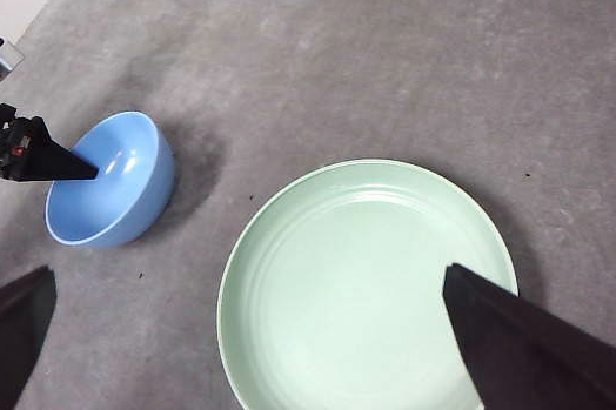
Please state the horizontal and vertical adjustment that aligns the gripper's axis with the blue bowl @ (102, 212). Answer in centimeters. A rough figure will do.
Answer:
To line the gripper up with the blue bowl @ (102, 212) in its own frame, it should move 14 centimeters to the left and 17 centimeters down.
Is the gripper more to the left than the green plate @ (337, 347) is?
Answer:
Yes
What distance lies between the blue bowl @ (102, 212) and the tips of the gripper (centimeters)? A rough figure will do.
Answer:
Distance is 42 centimeters.
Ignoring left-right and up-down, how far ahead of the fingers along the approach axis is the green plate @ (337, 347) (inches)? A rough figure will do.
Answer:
7 inches in the pointing direction.
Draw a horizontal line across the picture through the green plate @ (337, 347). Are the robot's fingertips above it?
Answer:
Yes.
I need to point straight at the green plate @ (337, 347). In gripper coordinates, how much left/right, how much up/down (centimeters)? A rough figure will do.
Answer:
Move 6 centimeters to the right and 18 centimeters down.
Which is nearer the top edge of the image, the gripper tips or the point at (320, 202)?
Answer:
The point at (320, 202) is closer to the top edge than the gripper tips.
